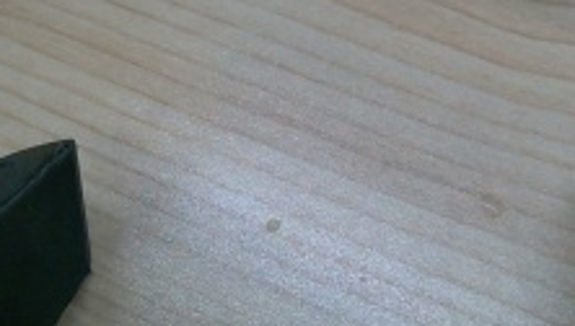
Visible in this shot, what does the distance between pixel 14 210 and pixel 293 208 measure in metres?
0.05

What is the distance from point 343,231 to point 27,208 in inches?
2.05

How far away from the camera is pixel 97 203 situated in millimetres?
104

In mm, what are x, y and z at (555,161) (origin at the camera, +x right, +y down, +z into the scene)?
(50, 0, 104)

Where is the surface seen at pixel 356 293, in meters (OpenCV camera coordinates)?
(0.012, 0.022, 0.096)

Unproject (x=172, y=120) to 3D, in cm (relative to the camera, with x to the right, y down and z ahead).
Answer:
(-2.2, -0.8, 11.0)

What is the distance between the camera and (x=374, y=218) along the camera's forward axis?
0.331 feet

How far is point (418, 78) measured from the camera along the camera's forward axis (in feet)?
0.37

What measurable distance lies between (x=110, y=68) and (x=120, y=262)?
0.04 m

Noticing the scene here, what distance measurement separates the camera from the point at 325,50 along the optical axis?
115 millimetres

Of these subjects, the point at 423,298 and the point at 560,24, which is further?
the point at 560,24

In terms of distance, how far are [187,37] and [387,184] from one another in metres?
0.05

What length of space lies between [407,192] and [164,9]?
6.5cm

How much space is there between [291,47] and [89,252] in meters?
0.06

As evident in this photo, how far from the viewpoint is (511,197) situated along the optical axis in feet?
0.33

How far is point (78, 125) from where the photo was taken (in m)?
0.11

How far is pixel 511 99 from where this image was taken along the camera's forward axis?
0.11 meters

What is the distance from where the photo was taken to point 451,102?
10.9 centimetres

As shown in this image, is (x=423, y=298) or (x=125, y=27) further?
(x=125, y=27)

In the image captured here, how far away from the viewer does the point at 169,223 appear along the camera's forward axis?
0.335 feet

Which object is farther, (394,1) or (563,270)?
(394,1)
